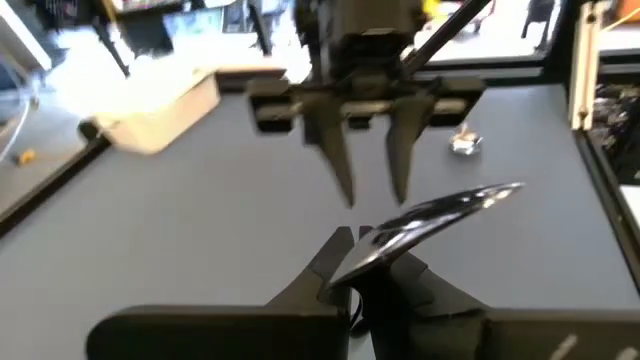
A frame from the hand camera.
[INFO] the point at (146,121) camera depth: 0.497 m
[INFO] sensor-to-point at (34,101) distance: 3.478 m
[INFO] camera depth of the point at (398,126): 0.234 m
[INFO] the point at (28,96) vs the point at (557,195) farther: the point at (28,96)
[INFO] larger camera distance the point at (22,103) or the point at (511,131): the point at (22,103)
